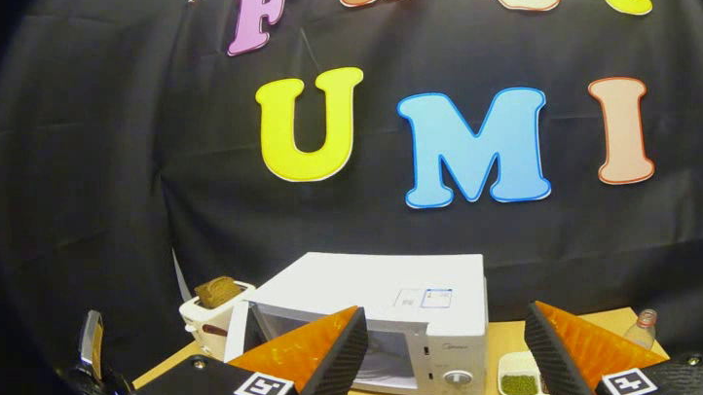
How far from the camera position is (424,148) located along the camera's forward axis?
0.675m

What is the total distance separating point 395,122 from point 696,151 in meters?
0.793

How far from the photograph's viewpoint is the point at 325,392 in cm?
9.0

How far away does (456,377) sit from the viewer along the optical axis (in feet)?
1.210

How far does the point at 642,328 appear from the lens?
26.0 cm

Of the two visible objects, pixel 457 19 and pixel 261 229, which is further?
pixel 261 229

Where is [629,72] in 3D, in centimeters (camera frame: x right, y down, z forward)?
(63.5, -34.4, 46.0)

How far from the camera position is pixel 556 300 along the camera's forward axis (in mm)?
590

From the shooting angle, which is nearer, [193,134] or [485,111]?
[485,111]

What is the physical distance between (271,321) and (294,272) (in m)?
0.124

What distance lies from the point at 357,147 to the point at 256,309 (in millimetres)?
463

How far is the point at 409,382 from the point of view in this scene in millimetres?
466

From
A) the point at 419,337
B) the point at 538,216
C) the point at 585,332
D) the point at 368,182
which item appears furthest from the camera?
the point at 368,182

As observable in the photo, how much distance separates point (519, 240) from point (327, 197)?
0.472 meters

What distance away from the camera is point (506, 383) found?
0.431 metres

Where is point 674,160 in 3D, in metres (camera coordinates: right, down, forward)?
(0.754, -0.092, 0.438)

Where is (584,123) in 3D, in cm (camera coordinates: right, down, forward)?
(50.8, -18.9, 53.1)

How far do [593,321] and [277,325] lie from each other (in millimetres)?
700

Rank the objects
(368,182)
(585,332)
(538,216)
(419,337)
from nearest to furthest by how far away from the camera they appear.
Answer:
(585,332) → (419,337) → (538,216) → (368,182)

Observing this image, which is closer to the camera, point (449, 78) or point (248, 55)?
point (449, 78)

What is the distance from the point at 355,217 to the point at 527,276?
1.441 feet

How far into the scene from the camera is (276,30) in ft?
2.519

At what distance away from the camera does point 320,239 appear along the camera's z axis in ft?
2.613
